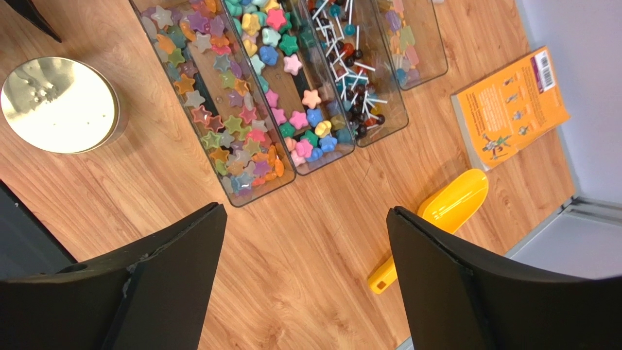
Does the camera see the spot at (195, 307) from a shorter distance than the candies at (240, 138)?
yes
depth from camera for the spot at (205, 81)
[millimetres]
363 millimetres
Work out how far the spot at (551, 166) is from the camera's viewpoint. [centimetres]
56.3 centimetres
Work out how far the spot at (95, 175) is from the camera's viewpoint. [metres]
0.342 metres
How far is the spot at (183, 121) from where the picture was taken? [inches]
14.3 inches
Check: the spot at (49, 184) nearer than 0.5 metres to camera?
yes
